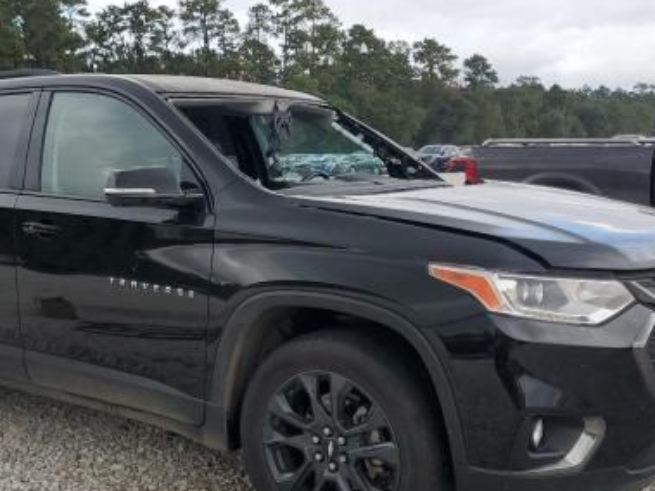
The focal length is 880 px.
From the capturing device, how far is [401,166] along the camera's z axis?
452cm

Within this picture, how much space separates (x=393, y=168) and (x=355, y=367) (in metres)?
1.64

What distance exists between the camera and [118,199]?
346cm

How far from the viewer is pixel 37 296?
12.7 ft

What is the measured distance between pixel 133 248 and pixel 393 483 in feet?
4.63

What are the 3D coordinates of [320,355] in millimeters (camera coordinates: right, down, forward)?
(-25, 389, 3110)

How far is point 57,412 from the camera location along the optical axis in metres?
4.83

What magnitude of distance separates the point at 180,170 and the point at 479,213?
47.3 inches

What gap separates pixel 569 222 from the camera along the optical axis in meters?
3.21

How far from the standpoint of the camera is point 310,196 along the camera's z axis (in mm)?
3411

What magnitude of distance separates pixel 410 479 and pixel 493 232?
87 cm

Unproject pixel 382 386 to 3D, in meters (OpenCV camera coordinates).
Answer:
(0.19, 0.48, 2.99)

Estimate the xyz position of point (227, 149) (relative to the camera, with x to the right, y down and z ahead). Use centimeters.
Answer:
(-43, -41, 373)

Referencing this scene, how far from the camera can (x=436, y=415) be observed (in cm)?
300

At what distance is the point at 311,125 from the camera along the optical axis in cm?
436

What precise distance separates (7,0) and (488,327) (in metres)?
83.2

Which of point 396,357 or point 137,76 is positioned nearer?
point 396,357

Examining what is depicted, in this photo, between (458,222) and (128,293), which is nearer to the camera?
(458,222)

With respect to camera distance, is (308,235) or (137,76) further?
(137,76)

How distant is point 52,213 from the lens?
3825 millimetres

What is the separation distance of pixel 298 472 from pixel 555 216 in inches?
52.0
